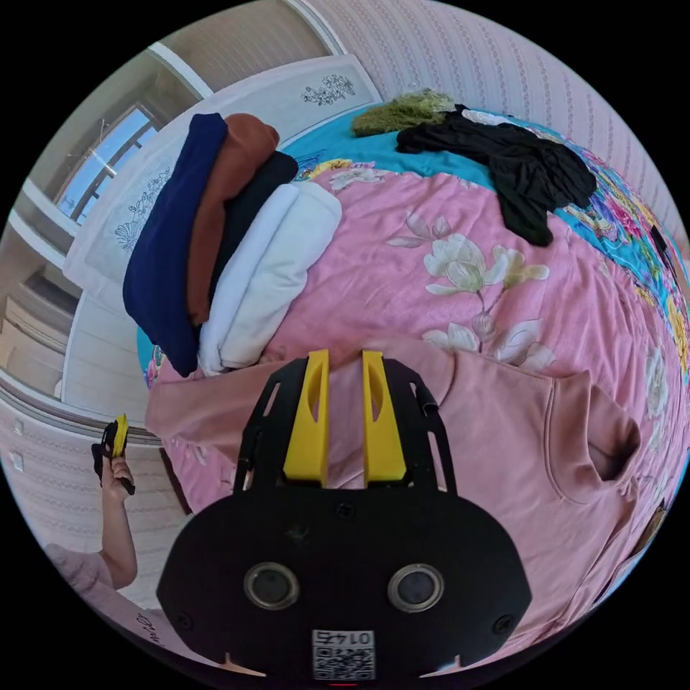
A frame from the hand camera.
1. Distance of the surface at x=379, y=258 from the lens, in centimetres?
approximately 24.9 cm
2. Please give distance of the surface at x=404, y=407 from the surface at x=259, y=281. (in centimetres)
approximately 23.1 cm
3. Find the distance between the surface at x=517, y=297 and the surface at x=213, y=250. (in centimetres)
approximately 34.1 cm
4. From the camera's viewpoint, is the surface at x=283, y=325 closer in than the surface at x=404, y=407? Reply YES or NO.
NO
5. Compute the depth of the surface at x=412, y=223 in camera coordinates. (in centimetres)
approximately 24.6 cm
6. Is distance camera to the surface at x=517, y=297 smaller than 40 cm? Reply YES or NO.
YES
